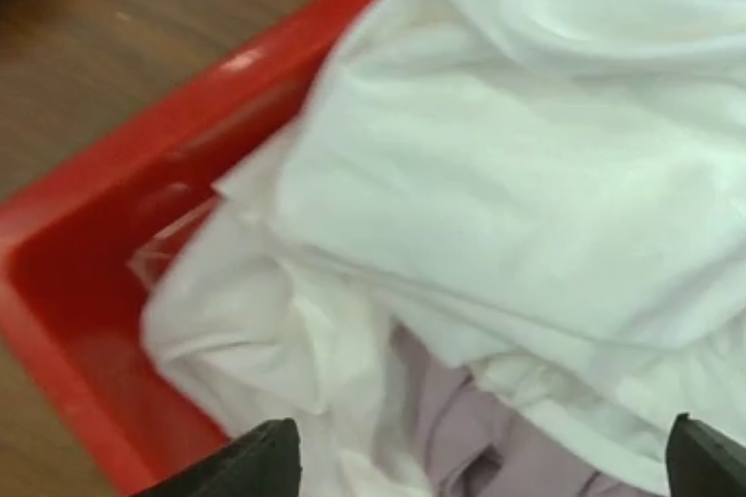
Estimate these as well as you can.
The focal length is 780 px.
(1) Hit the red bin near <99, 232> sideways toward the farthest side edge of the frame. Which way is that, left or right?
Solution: Right
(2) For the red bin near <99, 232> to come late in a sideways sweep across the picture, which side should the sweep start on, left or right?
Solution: Right
